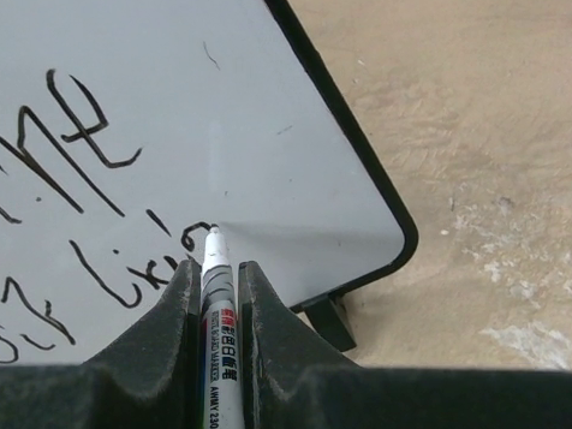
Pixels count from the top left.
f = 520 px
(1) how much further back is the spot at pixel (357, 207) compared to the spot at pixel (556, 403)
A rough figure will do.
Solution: Something like 18 cm.
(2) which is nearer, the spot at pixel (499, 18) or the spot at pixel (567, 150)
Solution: The spot at pixel (567, 150) is nearer the lens.
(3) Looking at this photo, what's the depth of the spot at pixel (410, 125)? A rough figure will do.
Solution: The depth is 29 cm.
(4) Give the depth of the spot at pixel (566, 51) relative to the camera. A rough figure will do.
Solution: Maybe 26 cm.
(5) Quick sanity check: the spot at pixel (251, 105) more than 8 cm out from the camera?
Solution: Yes.
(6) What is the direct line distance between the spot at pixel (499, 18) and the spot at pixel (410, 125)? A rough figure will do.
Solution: I'd say 7 cm.
